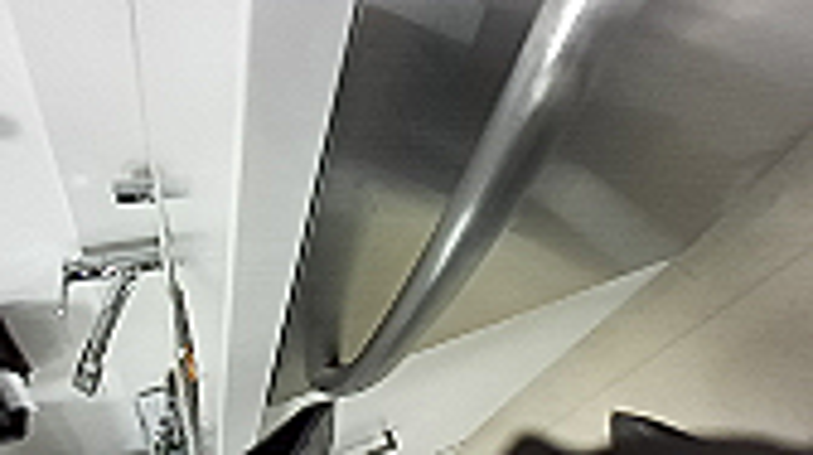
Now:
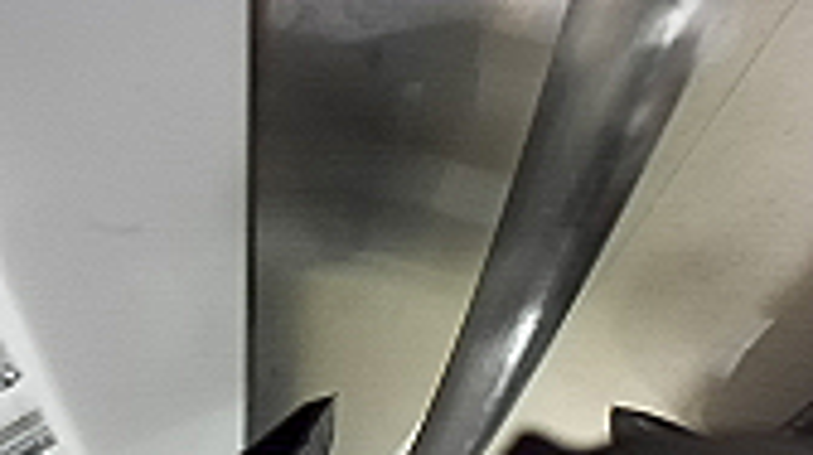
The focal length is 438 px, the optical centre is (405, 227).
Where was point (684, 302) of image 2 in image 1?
[807, 369]
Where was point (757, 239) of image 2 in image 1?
out of view
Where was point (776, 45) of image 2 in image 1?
out of view
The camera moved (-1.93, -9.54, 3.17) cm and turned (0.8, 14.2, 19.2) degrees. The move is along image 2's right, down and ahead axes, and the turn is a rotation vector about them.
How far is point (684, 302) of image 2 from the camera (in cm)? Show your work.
Same point in image 1: (807, 369)
Lens distortion: small
Corrected for the turn = (807, 369) rotated by (-0.8, -14.2, -19.2) degrees = (663, 250)
Shift in y = 250 - 302 = -52 px
Pixels from centre = 250 - 227 = 23 px
Depth = (focal length * move down - pixels from centre * move ahead) / shift = (438 * (-9.54) - 23 * 3.17) / (-52) = (-4178.52 - 72.91) / (-52) = -4251.43 / (-52) = 81.8 cm
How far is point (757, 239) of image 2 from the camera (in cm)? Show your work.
Same point in image 1: out of view, so can't triangulate
Estimated depth ~ 71.5 cm
